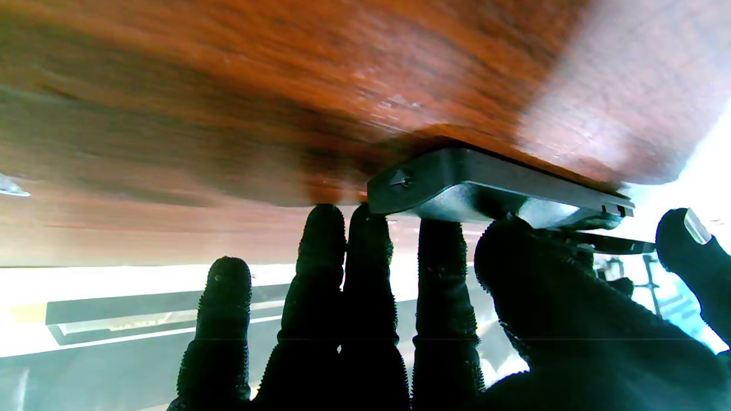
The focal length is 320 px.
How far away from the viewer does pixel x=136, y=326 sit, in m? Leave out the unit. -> 0.384
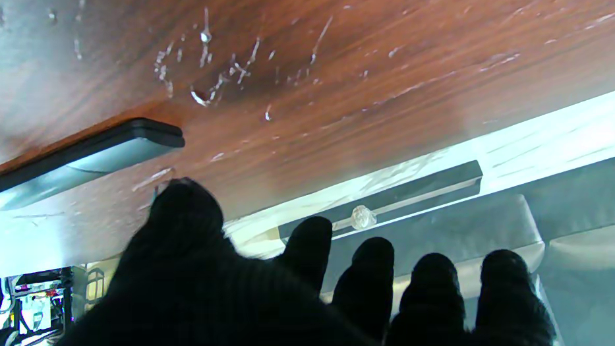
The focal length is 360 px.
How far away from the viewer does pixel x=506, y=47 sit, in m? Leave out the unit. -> 0.211
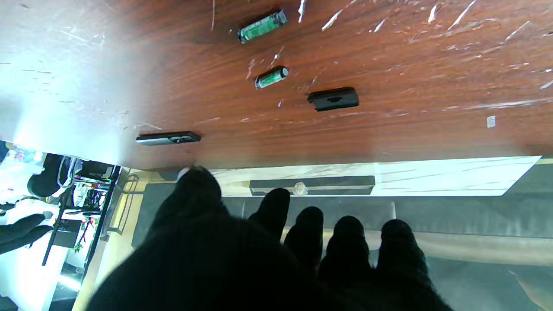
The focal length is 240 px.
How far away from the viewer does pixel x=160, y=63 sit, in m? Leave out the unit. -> 0.235
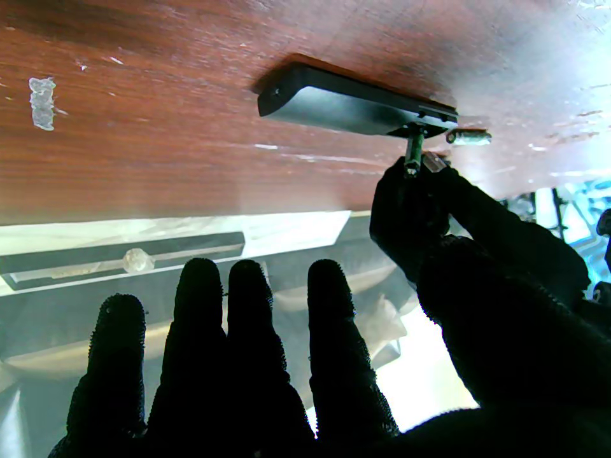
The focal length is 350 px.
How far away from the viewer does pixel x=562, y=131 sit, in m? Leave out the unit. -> 0.364
